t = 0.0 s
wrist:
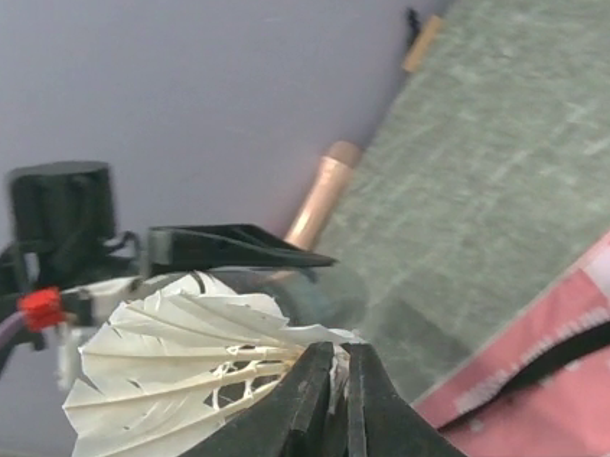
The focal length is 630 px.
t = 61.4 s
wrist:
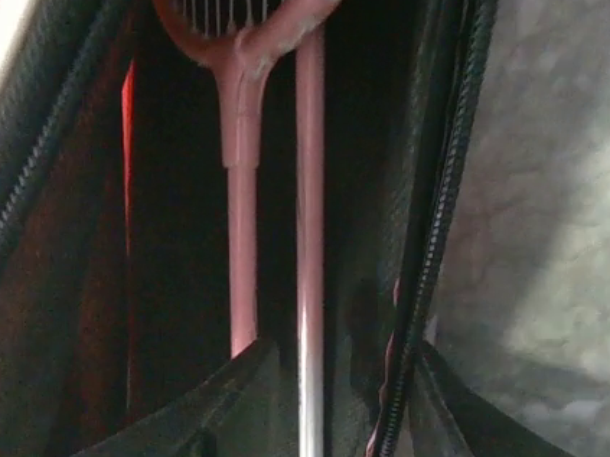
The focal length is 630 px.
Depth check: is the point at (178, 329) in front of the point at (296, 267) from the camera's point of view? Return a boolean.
false

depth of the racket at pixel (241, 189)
158mm

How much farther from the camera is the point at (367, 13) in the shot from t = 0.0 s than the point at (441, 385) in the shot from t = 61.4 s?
685mm

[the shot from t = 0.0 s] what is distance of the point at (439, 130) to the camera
702mm

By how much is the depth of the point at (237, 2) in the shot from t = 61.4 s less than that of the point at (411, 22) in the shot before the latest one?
668mm

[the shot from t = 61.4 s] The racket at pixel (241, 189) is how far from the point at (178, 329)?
52mm

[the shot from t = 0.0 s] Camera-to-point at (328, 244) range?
798mm

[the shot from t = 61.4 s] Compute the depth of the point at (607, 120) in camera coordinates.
104mm

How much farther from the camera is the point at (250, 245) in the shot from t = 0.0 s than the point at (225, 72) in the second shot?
273mm

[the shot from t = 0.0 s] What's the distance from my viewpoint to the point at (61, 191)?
439mm

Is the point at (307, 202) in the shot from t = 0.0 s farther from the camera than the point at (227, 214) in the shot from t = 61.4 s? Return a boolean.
true

